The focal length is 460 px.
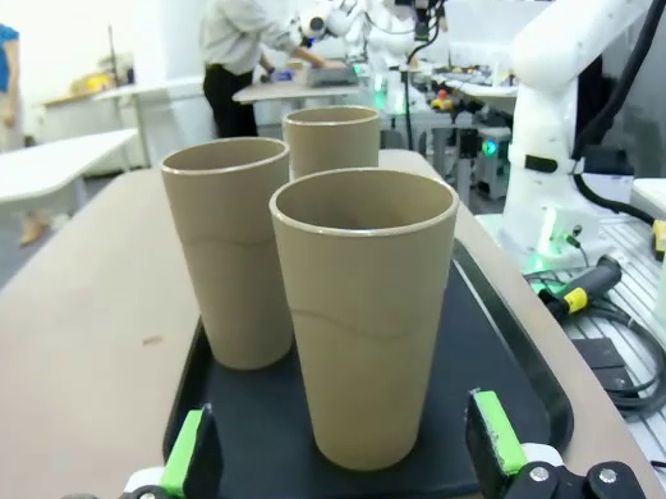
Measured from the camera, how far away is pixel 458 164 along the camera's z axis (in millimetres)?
2194

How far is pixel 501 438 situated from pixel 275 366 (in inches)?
10.27

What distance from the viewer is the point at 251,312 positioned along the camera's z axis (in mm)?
318

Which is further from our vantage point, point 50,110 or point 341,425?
point 50,110

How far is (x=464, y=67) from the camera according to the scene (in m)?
2.199

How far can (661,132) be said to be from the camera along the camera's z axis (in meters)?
2.913

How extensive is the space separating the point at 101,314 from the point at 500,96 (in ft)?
6.777

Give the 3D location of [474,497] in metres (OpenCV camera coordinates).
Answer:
(0.083, 0.142, 0.235)

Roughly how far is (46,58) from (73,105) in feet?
2.251

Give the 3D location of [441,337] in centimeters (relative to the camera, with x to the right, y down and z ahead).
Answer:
(8.8, 7.1, 36.9)

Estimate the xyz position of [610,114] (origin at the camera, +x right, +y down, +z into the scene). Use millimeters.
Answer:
(429, -208, 613)

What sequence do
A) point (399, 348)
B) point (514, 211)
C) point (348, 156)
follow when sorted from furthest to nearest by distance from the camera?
1. point (514, 211)
2. point (348, 156)
3. point (399, 348)

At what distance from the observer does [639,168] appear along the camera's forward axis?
10.592ft

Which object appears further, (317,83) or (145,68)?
(145,68)

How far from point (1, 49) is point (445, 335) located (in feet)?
10.927

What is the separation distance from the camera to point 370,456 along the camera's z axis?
0.249 m

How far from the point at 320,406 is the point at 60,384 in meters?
0.235

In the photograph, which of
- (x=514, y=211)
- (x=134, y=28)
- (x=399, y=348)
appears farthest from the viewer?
(x=134, y=28)

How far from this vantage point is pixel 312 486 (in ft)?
0.811

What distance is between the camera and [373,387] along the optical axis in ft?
0.712

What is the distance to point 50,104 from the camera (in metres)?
3.566

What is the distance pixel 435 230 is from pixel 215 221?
145mm
